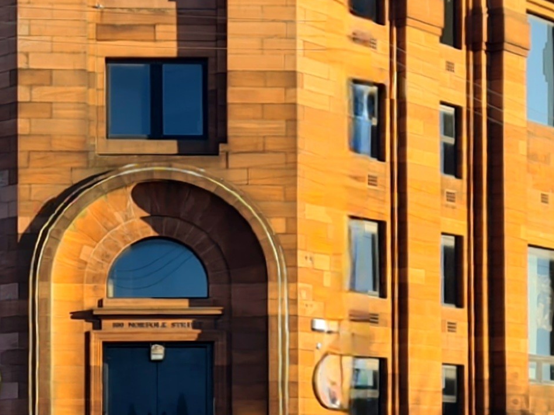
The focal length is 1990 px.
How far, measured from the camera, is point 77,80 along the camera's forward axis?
39.0 metres

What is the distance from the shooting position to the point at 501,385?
45.0 meters

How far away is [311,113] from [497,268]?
25.3 feet

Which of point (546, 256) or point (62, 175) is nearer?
point (62, 175)

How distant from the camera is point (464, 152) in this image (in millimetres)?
45286

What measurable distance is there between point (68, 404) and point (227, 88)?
695cm

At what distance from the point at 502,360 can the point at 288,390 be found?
786 centimetres

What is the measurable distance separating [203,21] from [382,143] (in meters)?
5.39

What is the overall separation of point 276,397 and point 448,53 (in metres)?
10.3

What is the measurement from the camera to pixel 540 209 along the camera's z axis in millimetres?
47266

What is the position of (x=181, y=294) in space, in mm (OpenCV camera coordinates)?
(-1887, 1709, 39189)

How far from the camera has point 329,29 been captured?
40635mm

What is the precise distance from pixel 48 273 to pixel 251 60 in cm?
581

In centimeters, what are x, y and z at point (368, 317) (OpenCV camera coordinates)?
(188, 229, 4159)

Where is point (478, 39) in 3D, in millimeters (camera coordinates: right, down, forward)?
(4607, -3865, 45838)

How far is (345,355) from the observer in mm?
40700

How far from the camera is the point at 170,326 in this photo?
127 ft

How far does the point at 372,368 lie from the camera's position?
42.0 m

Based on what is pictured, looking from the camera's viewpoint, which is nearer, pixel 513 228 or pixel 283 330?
pixel 283 330

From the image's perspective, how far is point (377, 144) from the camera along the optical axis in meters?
42.6

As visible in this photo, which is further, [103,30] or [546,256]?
[546,256]
